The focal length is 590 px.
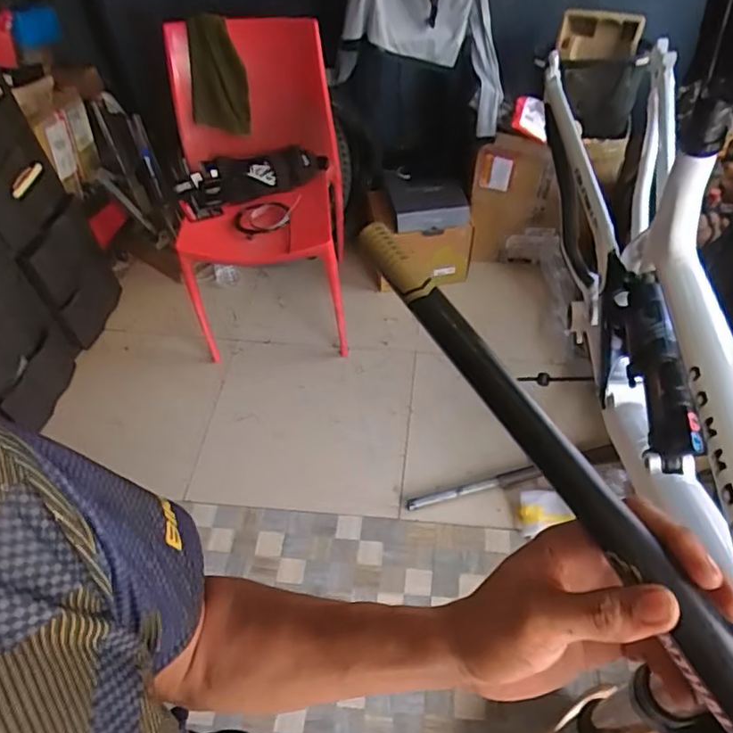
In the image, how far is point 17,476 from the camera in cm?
24.0

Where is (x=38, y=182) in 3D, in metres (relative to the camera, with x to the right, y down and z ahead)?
(-0.872, -0.486, 1.671)

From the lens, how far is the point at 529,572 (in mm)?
295

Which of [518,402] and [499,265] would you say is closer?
[518,402]

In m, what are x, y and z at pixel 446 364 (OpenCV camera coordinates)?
(0.246, -0.004, 1.800)

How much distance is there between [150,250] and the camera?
2.19m

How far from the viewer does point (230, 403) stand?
182.6 cm

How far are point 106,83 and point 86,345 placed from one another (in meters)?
0.89

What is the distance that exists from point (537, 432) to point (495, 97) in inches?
66.00

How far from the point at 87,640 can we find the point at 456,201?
71.46 inches

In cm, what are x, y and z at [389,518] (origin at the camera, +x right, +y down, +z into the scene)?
(6.3, 41.2, 156.1)

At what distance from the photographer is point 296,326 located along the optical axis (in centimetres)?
199.3

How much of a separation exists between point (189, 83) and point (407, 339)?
97.5 centimetres

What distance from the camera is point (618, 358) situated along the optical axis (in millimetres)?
755

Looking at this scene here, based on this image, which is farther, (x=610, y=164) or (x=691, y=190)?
(x=610, y=164)

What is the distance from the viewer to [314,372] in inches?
73.47

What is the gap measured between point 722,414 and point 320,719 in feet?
3.82

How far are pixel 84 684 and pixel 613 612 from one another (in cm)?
22.0

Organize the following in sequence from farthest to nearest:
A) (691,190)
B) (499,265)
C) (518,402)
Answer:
(499,265)
(691,190)
(518,402)

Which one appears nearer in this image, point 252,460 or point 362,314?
point 252,460

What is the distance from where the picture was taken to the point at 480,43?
65.64 inches

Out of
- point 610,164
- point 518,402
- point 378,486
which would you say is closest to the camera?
point 518,402

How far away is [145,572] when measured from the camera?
322mm
